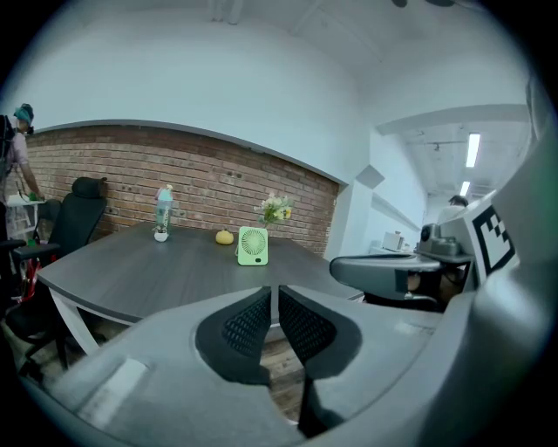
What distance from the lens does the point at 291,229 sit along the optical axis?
3.964 ft

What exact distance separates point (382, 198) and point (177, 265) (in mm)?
2223

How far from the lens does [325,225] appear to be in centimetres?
138.7

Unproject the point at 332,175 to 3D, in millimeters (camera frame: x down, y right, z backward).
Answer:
(-429, 515, -1146)

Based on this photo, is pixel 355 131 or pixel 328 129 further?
pixel 355 131

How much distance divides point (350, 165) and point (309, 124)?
0.618 meters

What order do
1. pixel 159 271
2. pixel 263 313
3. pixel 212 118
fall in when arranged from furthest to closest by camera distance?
pixel 212 118 → pixel 159 271 → pixel 263 313

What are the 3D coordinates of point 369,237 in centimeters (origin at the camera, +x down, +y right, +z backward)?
(23.5, 139.6, -176.6)

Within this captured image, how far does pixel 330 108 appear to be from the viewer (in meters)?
1.021

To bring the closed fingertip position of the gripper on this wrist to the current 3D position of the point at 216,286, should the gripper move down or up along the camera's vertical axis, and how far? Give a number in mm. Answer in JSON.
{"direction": "down", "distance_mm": 135}

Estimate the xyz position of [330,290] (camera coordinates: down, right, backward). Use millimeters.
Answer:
(258, 197, -444)

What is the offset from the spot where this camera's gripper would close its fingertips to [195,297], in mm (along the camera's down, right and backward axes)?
(135, -211, -160)

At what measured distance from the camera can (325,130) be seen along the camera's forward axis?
3.393ft

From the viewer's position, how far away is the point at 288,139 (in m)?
0.912

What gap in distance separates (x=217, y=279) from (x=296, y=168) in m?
1.065

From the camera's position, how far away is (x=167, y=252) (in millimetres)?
432

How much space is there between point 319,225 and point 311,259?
65.7 cm

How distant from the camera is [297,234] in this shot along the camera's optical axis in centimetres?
124.7

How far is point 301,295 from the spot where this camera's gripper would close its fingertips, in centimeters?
2.4

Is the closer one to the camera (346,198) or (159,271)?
(159,271)

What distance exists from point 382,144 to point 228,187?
169.7cm

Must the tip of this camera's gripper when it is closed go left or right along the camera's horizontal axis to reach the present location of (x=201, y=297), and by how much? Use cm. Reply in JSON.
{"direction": "left", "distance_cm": 19.8}

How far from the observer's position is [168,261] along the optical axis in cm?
37.7

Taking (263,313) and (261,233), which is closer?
(263,313)

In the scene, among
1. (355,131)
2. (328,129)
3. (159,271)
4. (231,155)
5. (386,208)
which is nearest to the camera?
(159,271)

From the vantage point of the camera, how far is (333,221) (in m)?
1.406

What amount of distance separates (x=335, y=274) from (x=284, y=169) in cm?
108.8
